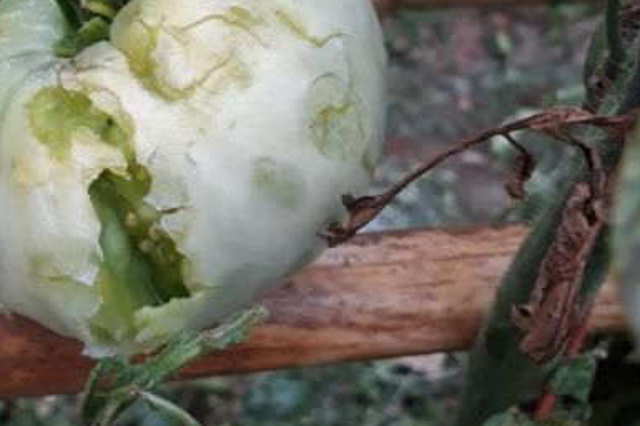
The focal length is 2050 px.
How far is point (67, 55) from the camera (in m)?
0.400
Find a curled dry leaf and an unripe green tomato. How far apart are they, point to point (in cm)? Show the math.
Curled dry leaf: at (517, 173), depth ≈ 38.3 cm
Unripe green tomato: at (162, 137), depth ≈ 37.7 cm
Difference in the image plane ≈ 6.7 cm
Depth difference = 38.3 − 37.7 = 0.6 cm
Distance = √(difference in the image plane² + depth difference²) = √(6.7² + 0.6²) = 6.7 cm
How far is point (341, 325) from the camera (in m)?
0.438
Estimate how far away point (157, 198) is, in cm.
37.8
